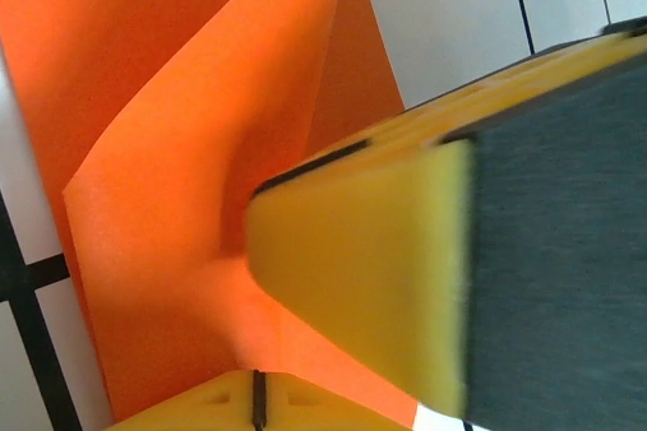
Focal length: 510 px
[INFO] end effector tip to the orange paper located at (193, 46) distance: 6.6 cm
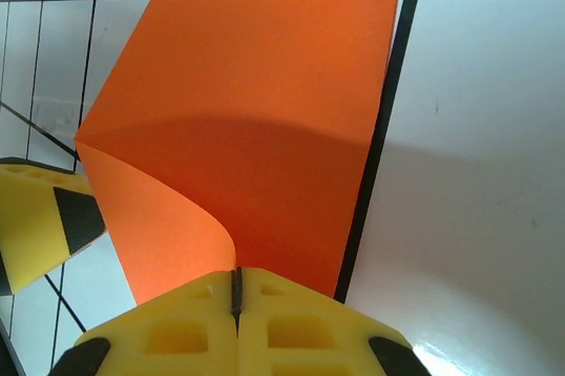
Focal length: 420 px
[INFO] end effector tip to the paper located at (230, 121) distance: 6.1 cm
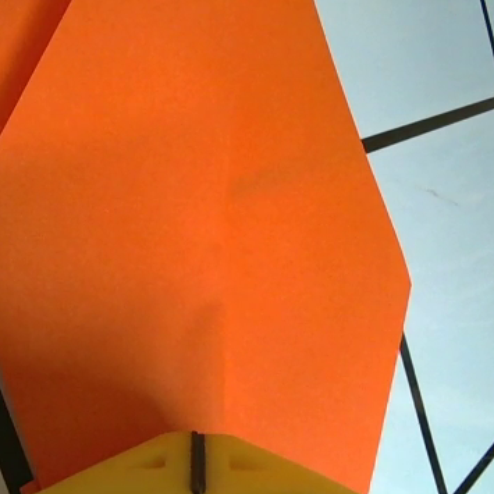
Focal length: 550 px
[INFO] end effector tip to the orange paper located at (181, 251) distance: 3.7 cm
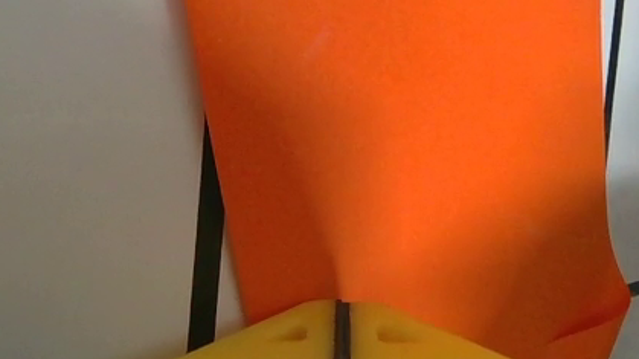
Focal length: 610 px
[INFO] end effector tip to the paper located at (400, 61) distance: 4.3 cm
